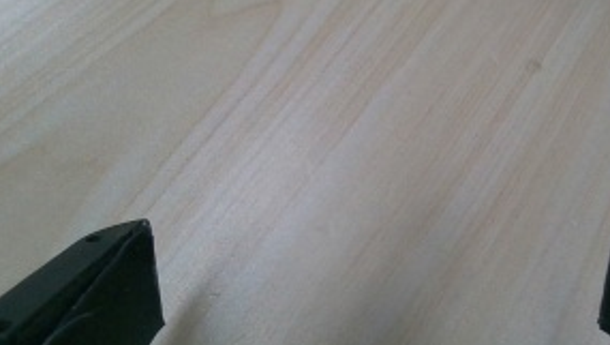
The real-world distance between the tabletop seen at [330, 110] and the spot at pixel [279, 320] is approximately 2.7 inches.
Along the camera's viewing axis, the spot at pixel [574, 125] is 6.1 inches out.
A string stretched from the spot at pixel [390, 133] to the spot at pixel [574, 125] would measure 2.6 inches.
